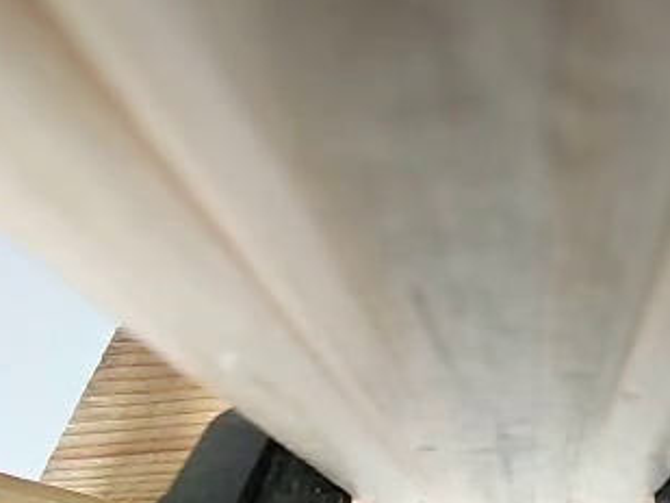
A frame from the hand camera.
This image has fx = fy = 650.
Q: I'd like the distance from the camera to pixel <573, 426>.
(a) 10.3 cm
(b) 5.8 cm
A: (b) 5.8 cm
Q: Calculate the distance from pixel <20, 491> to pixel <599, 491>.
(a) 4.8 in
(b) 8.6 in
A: (a) 4.8 in
